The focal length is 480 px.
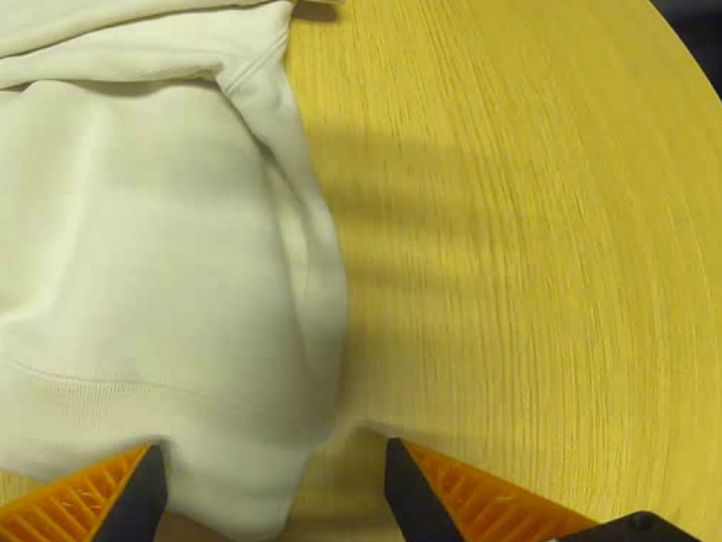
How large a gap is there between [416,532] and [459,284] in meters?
0.117

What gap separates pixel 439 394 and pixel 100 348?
5.13 inches

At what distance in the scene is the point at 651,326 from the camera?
0.219 meters

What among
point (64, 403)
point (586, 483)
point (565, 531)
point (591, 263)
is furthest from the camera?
point (591, 263)

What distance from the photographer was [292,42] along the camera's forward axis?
22.4 centimetres

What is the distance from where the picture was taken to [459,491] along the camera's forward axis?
0.116 metres

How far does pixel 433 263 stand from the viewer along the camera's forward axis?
0.199 metres

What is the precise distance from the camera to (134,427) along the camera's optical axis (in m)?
0.138

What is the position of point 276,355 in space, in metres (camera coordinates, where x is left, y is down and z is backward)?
(0.029, 0.034, -0.160)

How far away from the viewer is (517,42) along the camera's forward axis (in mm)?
270

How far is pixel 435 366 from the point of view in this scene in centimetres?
18.4

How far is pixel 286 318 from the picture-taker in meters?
0.165

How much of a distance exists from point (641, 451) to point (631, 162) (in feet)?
0.631

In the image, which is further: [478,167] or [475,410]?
[478,167]

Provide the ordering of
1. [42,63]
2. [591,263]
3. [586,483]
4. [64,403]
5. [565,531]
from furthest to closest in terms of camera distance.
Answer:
[591,263] > [586,483] > [42,63] > [64,403] > [565,531]

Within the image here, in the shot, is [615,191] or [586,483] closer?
[586,483]

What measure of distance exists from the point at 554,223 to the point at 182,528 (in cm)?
22.6

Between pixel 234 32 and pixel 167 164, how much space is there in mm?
87

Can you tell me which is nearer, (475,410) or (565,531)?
(565,531)

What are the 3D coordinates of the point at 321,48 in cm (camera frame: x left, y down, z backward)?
(1.7, -13.7, -22.7)

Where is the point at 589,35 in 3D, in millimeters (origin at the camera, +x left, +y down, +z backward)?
(-196, -207, -301)

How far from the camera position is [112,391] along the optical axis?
13.9cm

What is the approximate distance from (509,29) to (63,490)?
0.366 metres
